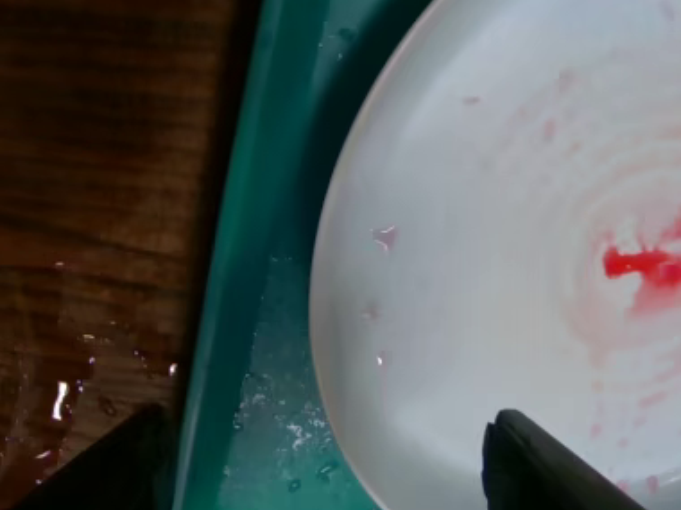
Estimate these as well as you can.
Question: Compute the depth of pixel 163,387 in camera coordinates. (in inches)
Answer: The camera is 5.9 in from pixel 163,387.

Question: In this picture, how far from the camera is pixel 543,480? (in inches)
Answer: Roughly 2.9 in.

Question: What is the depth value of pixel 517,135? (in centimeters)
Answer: It's about 13.6 cm away.

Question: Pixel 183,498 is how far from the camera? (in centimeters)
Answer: Depth: 15.6 cm.

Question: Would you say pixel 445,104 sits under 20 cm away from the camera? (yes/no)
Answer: Yes.

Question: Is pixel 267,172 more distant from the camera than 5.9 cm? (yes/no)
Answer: Yes.

